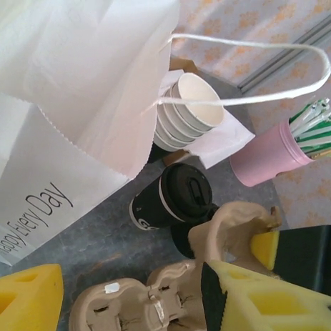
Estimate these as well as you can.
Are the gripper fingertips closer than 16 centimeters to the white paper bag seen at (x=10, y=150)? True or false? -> true
